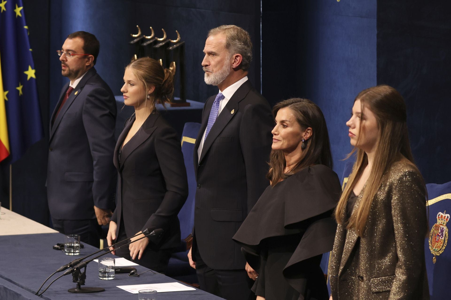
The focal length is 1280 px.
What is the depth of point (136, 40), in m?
11.430
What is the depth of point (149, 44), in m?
11.391
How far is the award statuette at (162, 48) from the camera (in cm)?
1126.6
